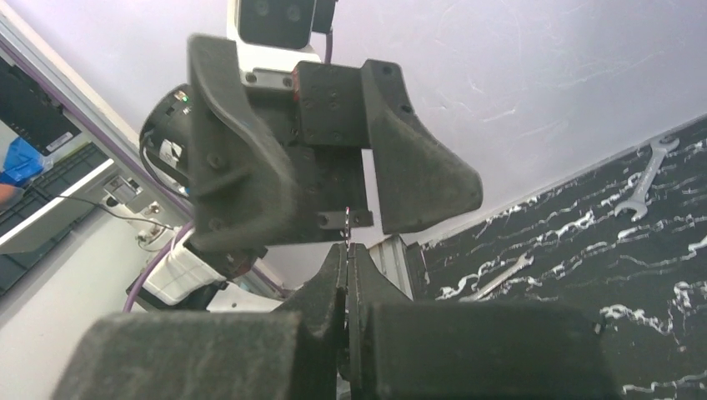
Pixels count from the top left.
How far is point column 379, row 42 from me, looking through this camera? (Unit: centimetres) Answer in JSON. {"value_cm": 54.9}
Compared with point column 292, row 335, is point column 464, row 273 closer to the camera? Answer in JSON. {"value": false}
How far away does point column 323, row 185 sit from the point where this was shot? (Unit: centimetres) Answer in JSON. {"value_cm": 19.9}
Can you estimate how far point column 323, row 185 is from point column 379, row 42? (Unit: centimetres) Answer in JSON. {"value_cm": 42.5}
